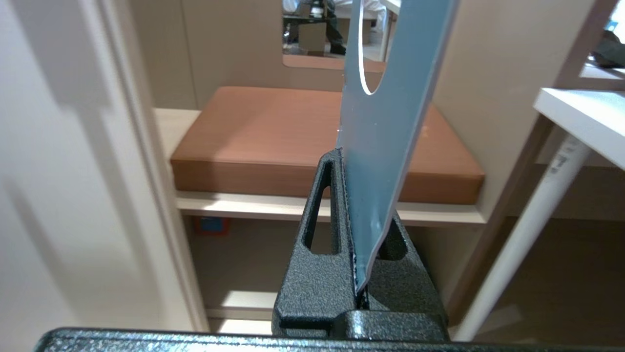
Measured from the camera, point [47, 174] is 0.48 m away.
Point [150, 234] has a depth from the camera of 0.55 m.
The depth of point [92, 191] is 0.50 m.
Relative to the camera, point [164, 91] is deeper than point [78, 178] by 0.51 m.
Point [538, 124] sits 0.52 m from the camera.
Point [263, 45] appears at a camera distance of 0.91 m.
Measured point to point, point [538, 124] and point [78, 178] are 0.75 m apart.
